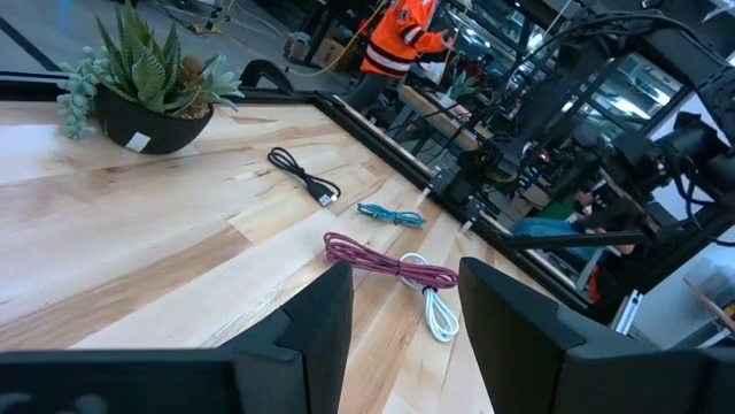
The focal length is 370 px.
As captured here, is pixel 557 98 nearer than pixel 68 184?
No

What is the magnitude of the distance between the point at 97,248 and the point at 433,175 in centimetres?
67.8

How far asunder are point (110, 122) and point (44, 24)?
2393 millimetres

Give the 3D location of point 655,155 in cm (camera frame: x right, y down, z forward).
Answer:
(33.9, -6.5, 44.0)

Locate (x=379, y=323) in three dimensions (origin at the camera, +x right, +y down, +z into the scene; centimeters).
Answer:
(0.8, 11.1, 36.6)

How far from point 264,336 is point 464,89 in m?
2.286

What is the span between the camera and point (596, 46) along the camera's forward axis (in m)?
0.605

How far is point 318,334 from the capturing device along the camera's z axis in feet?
0.209

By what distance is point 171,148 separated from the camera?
363mm

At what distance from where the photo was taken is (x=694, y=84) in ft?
1.607

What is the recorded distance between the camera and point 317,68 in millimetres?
4596

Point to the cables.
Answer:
(368, 253)

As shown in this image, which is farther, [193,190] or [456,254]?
[456,254]

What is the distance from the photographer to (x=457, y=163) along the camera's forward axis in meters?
0.760

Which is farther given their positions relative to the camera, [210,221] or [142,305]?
[210,221]

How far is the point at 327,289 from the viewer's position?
83 millimetres

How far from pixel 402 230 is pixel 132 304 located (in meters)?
0.386

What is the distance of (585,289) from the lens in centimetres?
79.5
